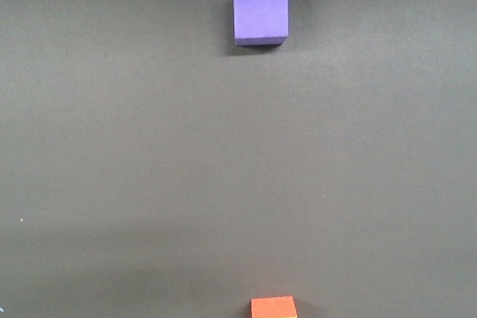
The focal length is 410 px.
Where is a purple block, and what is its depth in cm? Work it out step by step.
Pixel: (259, 1)
Edge pixels: (234, 14), (287, 12)
Apparent span = √((287 − 234)² + (14 − 12)²) = 53 px
Physical span ≈ 5.9 cm
Depth = focal length × physical span / apparent span = 410 × 5.9 / 53 = 45.6 cm
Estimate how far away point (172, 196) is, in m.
0.566
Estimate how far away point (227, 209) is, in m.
0.567
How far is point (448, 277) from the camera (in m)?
0.576
